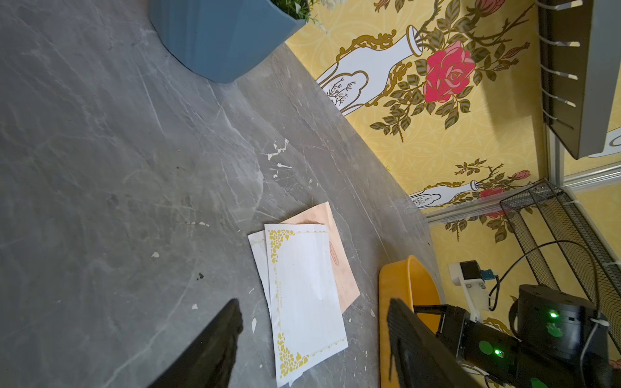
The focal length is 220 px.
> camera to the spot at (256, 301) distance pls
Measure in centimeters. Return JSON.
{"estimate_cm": 21.3}
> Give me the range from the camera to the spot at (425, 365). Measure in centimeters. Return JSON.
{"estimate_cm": 6.7}
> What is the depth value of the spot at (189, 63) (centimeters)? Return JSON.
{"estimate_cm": 22.7}
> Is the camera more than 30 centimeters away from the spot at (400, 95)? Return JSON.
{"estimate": true}
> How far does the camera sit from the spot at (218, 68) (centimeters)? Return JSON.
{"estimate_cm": 23.4}
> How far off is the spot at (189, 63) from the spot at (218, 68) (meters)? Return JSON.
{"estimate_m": 0.028}
